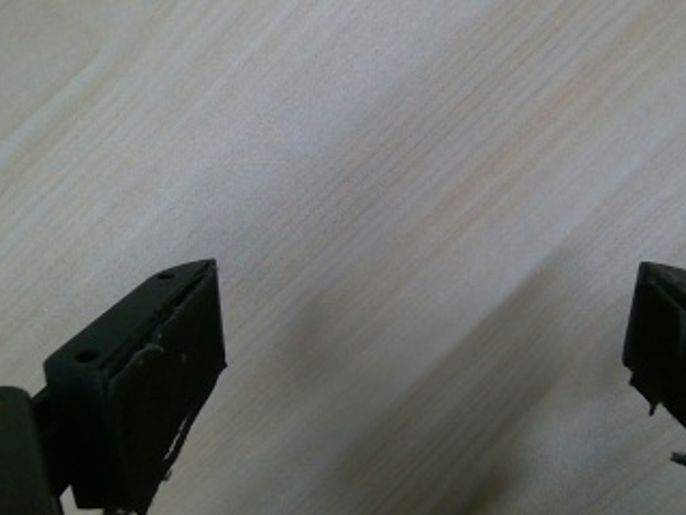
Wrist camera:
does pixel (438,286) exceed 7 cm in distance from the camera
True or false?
True.

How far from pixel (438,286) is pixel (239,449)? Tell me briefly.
Close to 6.7 cm.

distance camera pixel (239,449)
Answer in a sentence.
It's 12.3 cm away.

